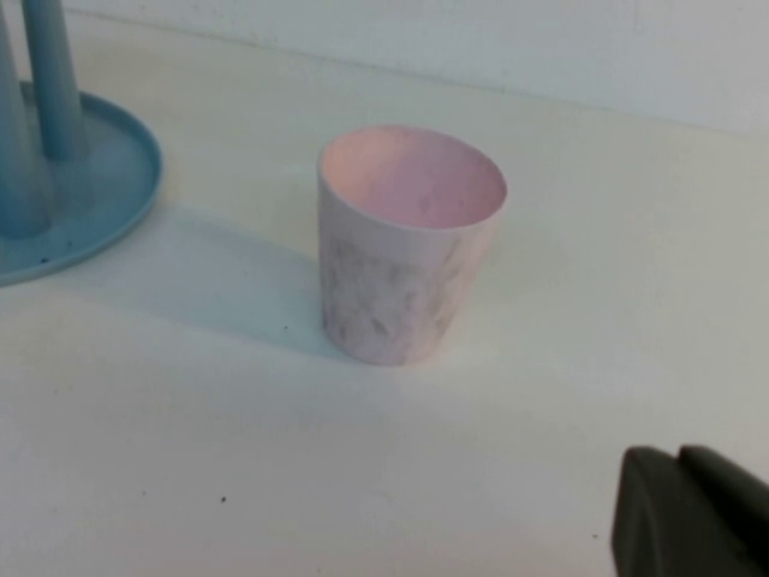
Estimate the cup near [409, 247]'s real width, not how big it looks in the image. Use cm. 6.7 centimetres
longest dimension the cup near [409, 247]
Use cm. 10.4 centimetres
